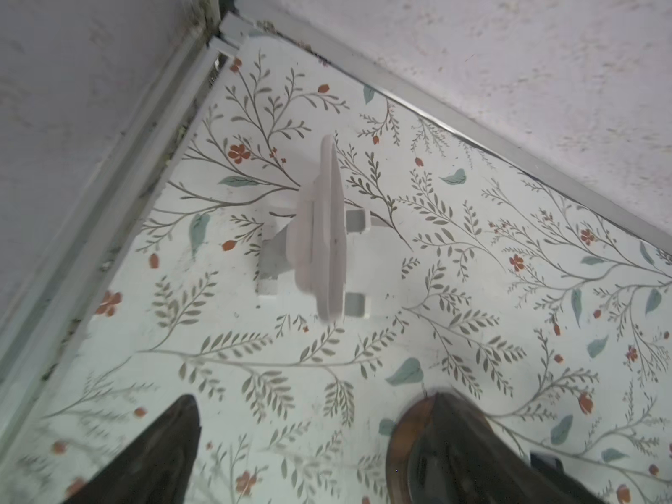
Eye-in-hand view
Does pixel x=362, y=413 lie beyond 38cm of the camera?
No.

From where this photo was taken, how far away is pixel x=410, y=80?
~28.8cm.

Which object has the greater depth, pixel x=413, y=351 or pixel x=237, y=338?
Pixel x=413, y=351.

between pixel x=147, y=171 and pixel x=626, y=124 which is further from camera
Pixel x=626, y=124.

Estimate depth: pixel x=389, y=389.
~21.7cm.

